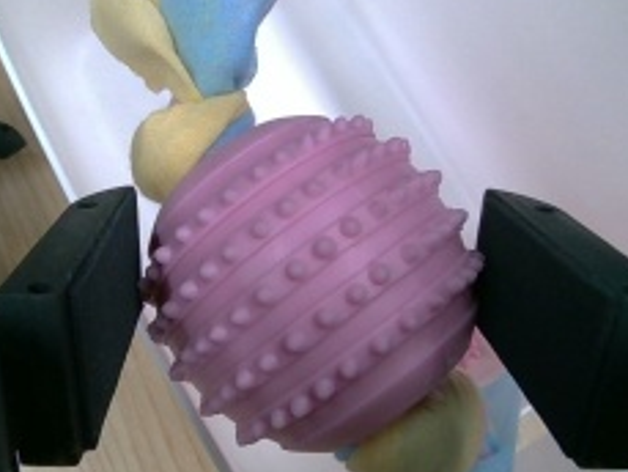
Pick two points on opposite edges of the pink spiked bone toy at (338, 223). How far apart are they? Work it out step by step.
Real size ≈ 4.5 cm
Opposite edges: (153, 258), (441, 205)
Size in pixels = sqrt((441 - 153)^2 + (258 - 205)^2) = 293 px
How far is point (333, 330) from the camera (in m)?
0.08
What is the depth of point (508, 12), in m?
0.23
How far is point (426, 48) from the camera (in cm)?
28.7
